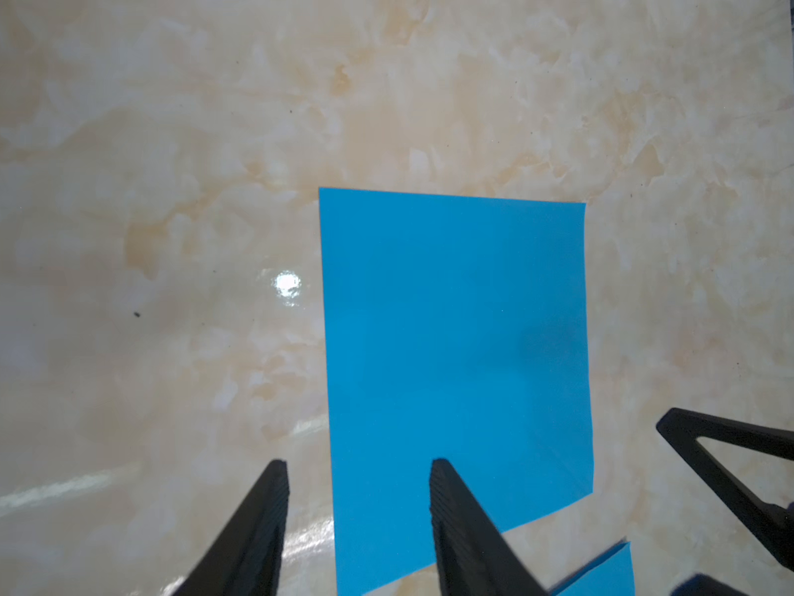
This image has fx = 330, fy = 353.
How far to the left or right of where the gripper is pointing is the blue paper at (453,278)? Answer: right 5.2 cm
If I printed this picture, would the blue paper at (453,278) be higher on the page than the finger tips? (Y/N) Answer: Y
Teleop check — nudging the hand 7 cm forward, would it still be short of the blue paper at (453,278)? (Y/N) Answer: Y
